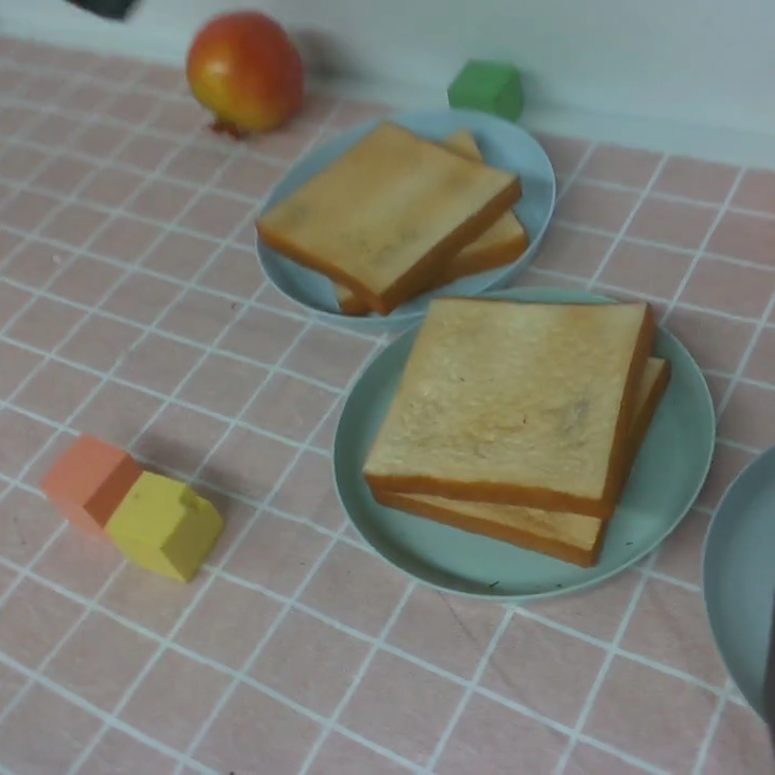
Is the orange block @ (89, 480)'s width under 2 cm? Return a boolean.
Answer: false
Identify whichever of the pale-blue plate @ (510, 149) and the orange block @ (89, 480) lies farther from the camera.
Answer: the pale-blue plate
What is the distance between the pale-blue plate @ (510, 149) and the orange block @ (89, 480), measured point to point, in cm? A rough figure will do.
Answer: 32 cm
